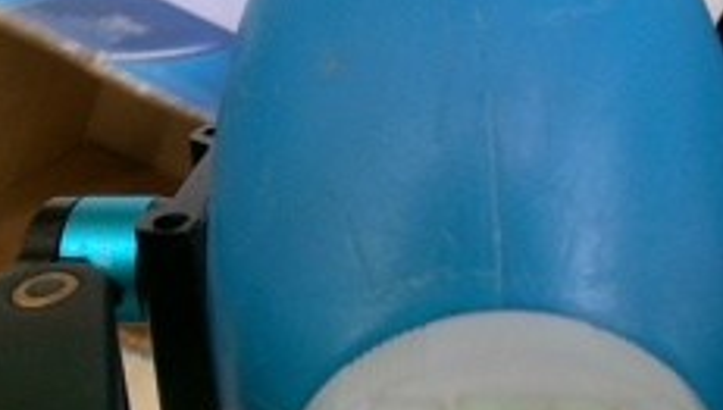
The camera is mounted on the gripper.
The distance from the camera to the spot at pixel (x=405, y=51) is 7 cm.
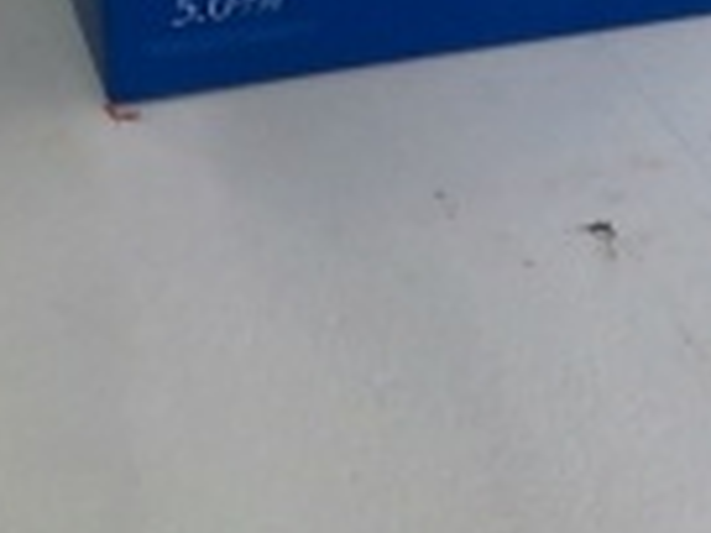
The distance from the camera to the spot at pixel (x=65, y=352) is 26 cm.
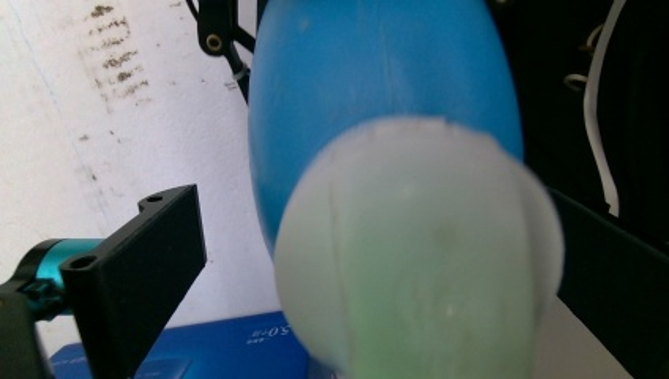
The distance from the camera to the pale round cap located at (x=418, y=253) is 7 cm.
